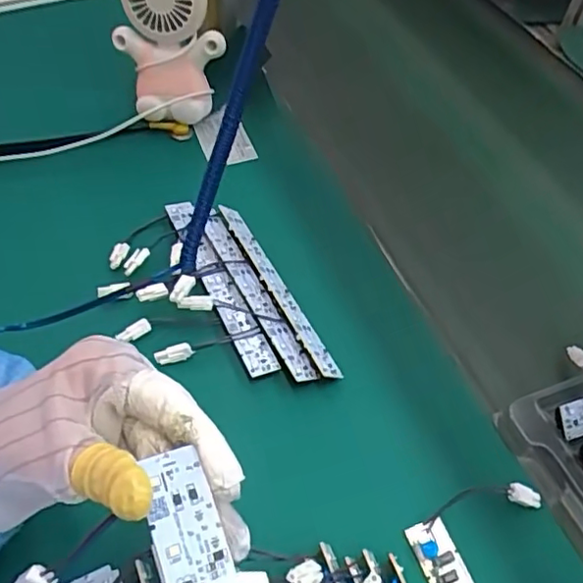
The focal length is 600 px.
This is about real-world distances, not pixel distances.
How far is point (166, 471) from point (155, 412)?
24mm

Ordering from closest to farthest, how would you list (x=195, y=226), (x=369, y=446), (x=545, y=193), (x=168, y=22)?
(x=195, y=226) → (x=369, y=446) → (x=168, y=22) → (x=545, y=193)

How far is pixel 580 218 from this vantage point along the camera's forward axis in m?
0.768

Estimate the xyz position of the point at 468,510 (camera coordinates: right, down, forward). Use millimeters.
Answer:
(112, 138, 379)

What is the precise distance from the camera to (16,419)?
0.785 feet

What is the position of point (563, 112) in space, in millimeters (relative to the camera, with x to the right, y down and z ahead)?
(345, -227, 762)

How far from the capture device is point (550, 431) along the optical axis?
43.0 centimetres

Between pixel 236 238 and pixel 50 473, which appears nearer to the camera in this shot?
pixel 50 473

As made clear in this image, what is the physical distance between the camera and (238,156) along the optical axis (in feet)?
2.111

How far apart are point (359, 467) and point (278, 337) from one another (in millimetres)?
113

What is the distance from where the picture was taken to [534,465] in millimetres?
419

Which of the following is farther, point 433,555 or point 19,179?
point 19,179

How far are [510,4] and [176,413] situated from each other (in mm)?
952

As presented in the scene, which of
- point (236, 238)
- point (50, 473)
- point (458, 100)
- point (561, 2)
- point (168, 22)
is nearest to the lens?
point (50, 473)

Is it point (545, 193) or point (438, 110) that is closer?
point (438, 110)

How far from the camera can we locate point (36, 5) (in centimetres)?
86.2

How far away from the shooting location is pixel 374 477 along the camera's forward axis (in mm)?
421

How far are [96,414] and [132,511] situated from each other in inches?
2.11

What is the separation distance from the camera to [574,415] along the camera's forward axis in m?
0.422

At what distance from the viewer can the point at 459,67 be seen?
0.641 m

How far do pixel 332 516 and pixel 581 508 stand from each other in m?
0.163

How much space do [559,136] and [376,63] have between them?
0.323 m

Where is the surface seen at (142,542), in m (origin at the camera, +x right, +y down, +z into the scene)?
(-0.081, 0.137, 0.329)
